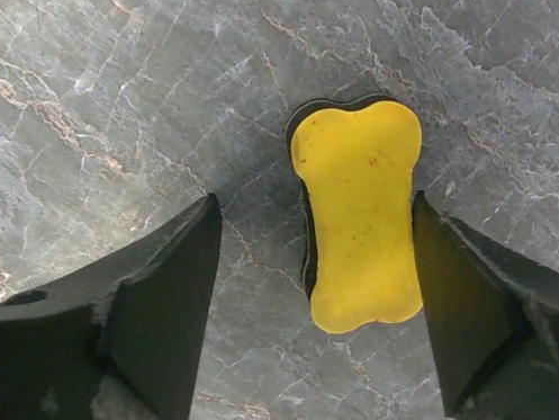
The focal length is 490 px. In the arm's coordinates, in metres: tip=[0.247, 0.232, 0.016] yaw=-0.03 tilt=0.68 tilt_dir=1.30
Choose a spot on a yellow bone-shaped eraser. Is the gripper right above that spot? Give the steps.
Yellow bone-shaped eraser: at (358, 211)
Spot straight below the gripper: (316, 206)
Gap right in the picture ≈ 0.011 m
Gap up in the picture ≈ 0.001 m
Picture right, in the arm's axes = (cos(yaw), sin(yaw)) = (cos(-0.03), sin(-0.03)) = (1.000, -0.030)
Picture up, in the arm's axes = (-sin(yaw), cos(yaw)) = (0.030, 1.000)
Move = gap right × picture right + gap up × picture up = 0.011 × (1.000, -0.030) + 0.001 × (0.030, 1.000) = (0.011, 0.001) m
Target = tip + move = (0.247, 0.232) + (0.011, 0.001) = (0.258, 0.233) m
Length of the move = √(0.011² + 0.001²) = 0.011 m
Lined up (within 0.02 m)? 0.011 < 0.02, so yes
